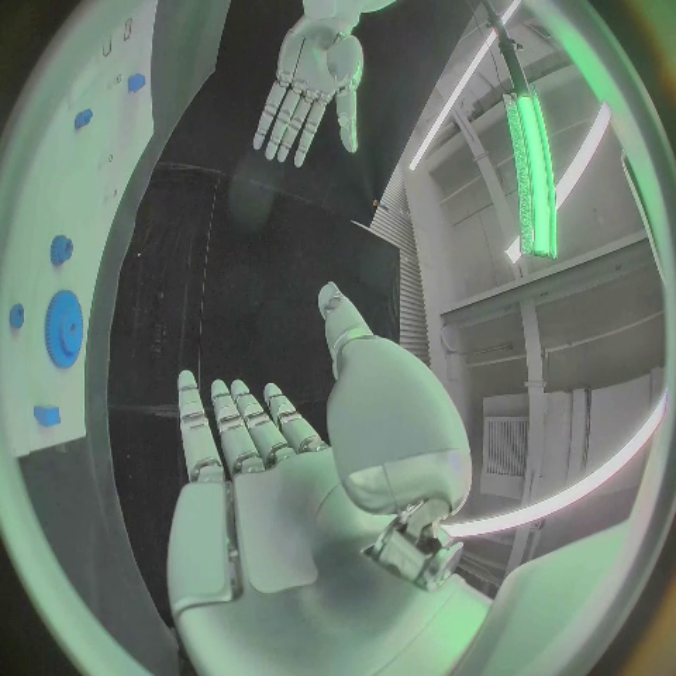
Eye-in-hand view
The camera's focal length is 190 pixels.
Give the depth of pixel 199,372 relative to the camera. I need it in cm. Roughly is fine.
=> 57 cm
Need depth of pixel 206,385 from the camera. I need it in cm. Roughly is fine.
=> 57 cm
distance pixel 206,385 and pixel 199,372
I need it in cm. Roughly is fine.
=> 5 cm
